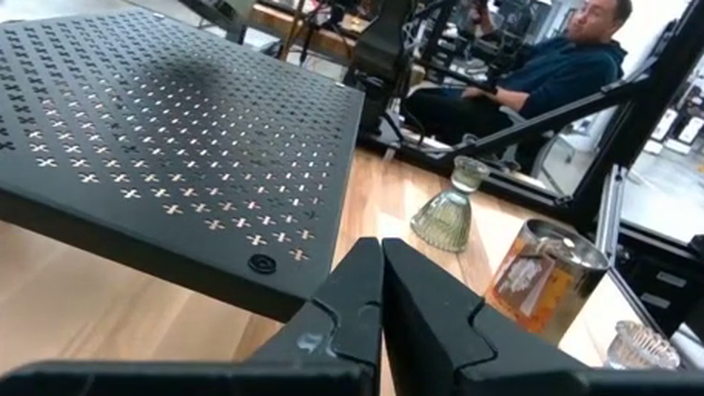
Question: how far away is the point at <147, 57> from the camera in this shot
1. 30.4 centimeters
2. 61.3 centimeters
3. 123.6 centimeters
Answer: 1

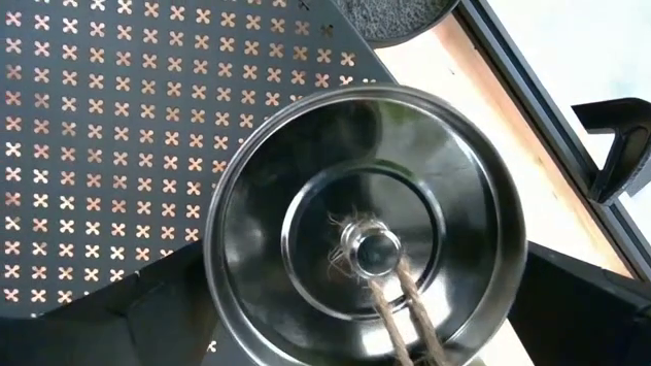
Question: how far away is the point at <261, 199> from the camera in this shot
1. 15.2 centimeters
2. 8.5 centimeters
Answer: 2

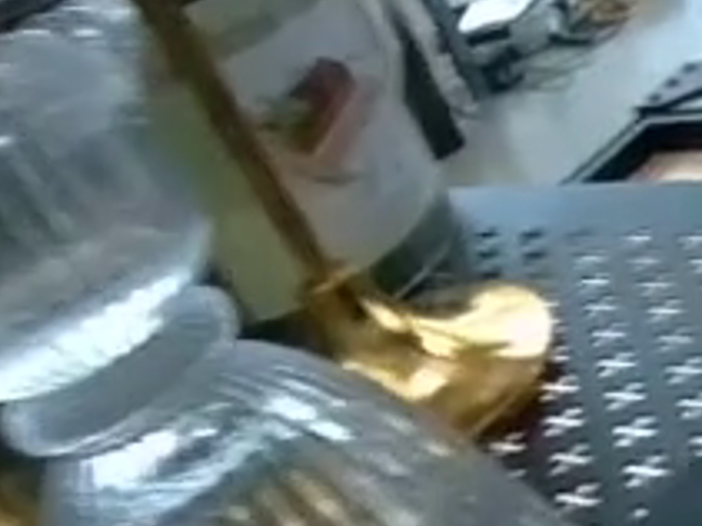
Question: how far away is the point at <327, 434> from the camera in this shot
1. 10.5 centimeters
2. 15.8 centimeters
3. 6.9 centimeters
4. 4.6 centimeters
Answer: 2

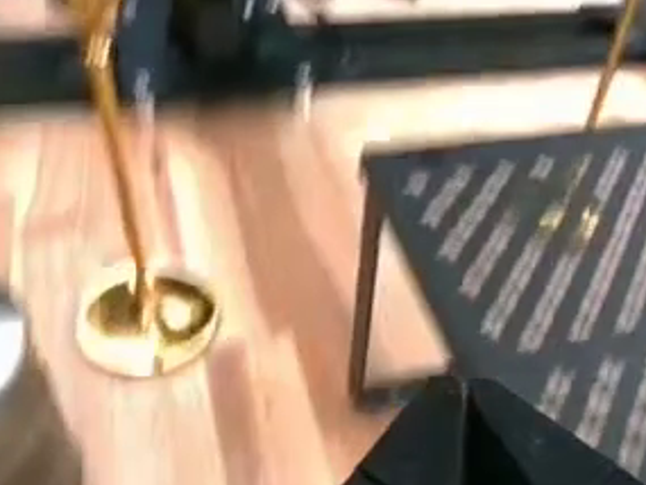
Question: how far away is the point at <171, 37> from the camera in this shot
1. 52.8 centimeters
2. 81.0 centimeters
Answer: 1

